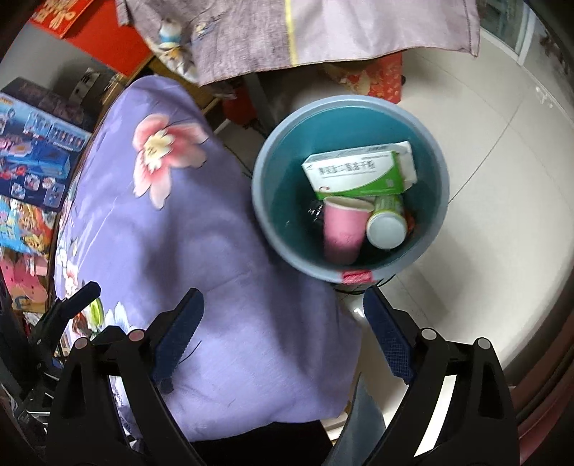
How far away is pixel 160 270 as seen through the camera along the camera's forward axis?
0.227 meters

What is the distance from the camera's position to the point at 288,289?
0.744 ft

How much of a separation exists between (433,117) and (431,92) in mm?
130

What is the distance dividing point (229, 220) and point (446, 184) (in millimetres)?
237

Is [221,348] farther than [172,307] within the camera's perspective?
No

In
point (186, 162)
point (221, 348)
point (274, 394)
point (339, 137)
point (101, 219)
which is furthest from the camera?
point (101, 219)

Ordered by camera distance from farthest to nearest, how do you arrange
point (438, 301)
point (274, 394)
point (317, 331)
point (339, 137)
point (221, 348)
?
point (438, 301) → point (339, 137) → point (317, 331) → point (221, 348) → point (274, 394)

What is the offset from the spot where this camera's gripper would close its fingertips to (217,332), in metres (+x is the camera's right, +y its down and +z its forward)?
(-0.063, 0.058, 0.054)

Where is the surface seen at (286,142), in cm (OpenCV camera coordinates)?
(0.4, -12.2, 28.8)

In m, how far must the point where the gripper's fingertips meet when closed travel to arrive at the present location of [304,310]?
0.104

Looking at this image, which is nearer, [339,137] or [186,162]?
[186,162]

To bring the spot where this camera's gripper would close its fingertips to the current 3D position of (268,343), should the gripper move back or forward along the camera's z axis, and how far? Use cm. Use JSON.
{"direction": "forward", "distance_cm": 4.3}

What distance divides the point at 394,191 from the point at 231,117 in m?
0.752

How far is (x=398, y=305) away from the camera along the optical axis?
556mm

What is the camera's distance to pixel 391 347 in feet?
0.245

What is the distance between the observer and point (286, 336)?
0.181 metres

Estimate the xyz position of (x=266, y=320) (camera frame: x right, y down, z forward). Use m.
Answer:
(-0.015, 0.078, 0.181)

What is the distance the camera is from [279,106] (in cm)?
82.1

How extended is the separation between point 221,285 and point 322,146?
251 mm

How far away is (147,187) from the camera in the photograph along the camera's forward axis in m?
0.262

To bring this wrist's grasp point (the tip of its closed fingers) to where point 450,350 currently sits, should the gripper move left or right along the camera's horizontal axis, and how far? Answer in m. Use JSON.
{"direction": "right", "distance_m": 0.064}

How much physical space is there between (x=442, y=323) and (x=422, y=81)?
0.885 metres

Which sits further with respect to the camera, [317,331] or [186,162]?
[186,162]

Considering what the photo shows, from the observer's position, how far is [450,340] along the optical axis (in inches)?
18.30

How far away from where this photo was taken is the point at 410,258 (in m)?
0.194

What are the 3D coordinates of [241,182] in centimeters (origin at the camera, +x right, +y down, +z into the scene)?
(-5.5, -6.3, 28.2)

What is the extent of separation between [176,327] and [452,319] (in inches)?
28.09
